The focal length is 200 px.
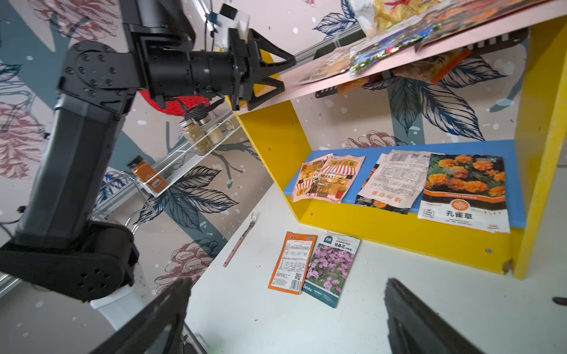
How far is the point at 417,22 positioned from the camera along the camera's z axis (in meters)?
0.284

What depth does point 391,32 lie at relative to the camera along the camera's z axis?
310 mm

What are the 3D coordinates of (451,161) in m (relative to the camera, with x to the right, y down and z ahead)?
(0.345, -0.026, 0.410)

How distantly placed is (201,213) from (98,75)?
2.061 ft

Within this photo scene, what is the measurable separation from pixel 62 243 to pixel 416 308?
0.361m

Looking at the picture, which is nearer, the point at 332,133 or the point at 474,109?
the point at 474,109

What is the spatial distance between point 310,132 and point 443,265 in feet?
2.023

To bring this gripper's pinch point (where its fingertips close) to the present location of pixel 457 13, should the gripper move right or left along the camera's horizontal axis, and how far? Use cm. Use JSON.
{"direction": "right", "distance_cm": 20.5}

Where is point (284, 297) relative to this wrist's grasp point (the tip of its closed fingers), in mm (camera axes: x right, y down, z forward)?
(0, 249, 426)

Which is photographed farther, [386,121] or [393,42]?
[386,121]

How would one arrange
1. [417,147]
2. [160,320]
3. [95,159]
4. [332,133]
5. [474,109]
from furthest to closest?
[332,133]
[474,109]
[417,147]
[95,159]
[160,320]

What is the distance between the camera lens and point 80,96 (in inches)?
8.64

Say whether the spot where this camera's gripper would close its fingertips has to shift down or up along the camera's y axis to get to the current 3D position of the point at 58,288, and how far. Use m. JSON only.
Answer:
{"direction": "down", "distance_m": 0.079}

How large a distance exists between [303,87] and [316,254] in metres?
0.420

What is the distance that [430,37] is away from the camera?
218 millimetres

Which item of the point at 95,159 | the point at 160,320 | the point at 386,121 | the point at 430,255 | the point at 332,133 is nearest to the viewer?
the point at 160,320

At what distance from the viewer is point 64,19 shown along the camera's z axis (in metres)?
0.514

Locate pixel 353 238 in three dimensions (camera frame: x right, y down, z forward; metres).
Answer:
(0.189, 0.162, 0.542)

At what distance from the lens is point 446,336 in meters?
0.061

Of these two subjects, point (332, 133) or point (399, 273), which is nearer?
point (399, 273)

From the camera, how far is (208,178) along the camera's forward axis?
803 mm

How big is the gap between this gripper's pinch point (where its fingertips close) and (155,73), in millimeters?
284

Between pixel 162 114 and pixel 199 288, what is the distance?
56.9 cm

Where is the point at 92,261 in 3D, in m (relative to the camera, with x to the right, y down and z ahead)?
(-0.244, 0.102, 0.252)

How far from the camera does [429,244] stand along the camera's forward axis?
0.450m

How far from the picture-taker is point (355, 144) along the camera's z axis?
30.96 inches

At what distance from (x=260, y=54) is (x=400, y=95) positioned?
0.507 m
